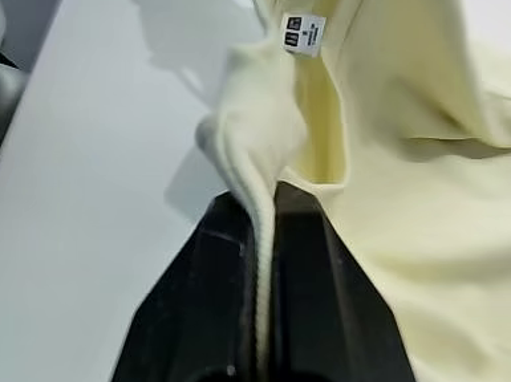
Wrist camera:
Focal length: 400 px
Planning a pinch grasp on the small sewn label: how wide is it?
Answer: The small sewn label: about 14 mm.
